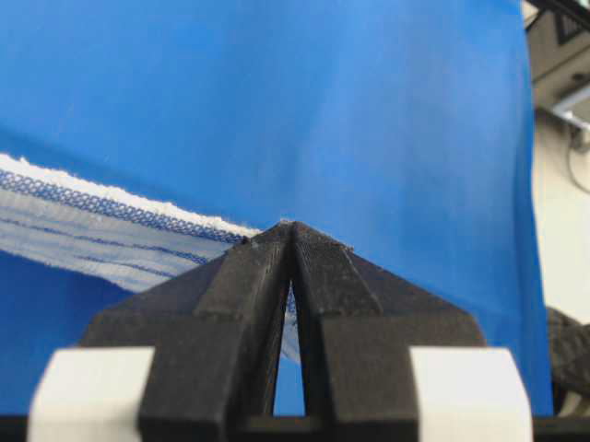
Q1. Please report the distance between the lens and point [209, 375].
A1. 0.075 m

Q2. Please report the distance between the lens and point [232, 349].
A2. 0.079 m

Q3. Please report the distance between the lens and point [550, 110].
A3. 1.593 m

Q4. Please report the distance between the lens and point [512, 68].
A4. 0.465 m

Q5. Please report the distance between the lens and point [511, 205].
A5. 0.409 m

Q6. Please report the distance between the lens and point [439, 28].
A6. 0.435 m

